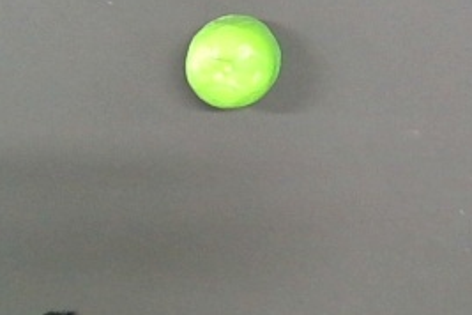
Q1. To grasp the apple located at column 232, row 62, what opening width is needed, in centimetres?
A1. 8.0 cm

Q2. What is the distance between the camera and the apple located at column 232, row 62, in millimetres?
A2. 530 mm

